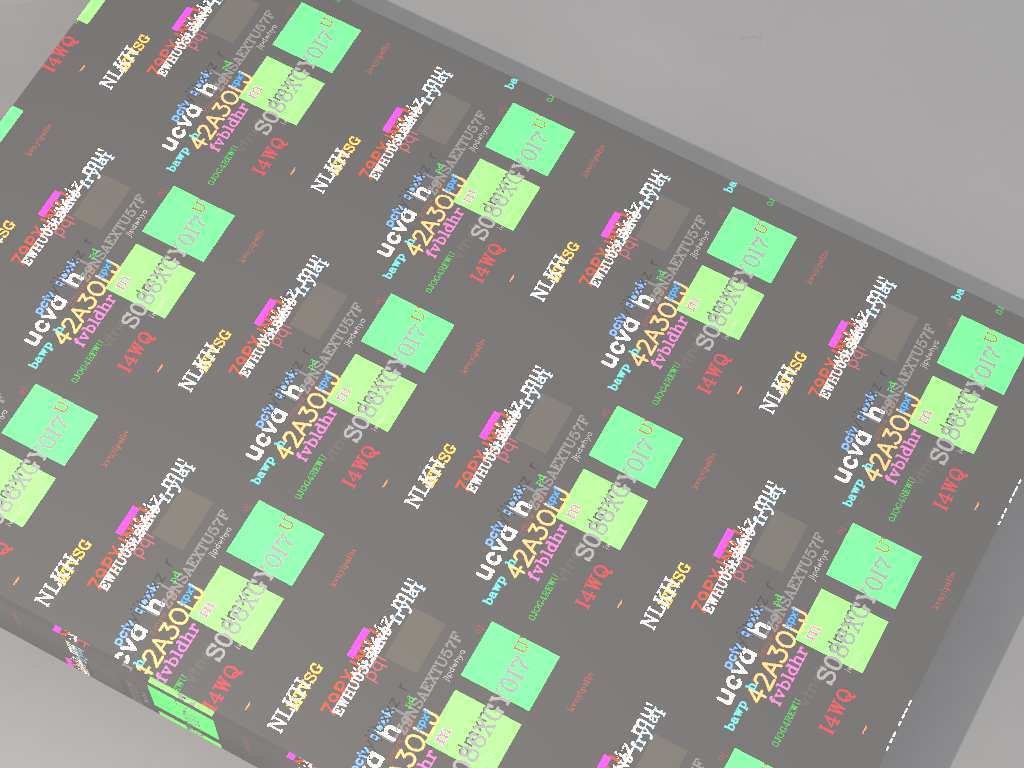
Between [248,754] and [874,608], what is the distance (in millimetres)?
139

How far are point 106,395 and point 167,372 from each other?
0.014 meters

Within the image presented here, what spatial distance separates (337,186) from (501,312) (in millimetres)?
50

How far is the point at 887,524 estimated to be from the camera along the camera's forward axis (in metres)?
0.541

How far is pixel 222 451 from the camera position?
54.6 cm

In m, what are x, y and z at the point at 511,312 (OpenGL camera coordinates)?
(0.000, 0.016, -0.562)

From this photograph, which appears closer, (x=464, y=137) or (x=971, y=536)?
(x=971, y=536)

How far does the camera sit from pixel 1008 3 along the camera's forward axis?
628 millimetres

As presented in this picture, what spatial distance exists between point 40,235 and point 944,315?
0.682ft

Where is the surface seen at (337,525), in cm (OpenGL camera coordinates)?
(-3.8, -3.1, -53.9)

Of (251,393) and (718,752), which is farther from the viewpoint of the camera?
(251,393)

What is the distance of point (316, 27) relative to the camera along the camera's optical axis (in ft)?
1.947

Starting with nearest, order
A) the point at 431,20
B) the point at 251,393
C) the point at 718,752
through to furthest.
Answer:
the point at 718,752 → the point at 251,393 → the point at 431,20

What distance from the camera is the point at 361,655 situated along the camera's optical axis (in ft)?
1.726

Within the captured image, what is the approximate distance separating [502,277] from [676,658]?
99 mm

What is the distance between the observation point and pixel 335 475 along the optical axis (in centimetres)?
54.4

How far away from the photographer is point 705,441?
0.549 meters

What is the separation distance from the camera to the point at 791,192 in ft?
1.980

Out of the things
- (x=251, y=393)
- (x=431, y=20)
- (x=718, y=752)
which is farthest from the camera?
(x=431, y=20)

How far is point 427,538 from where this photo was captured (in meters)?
0.538

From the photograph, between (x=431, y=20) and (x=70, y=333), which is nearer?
(x=70, y=333)

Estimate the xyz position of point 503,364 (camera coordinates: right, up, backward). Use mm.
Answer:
(-2, 4, -556)

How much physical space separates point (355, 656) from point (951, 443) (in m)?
0.140
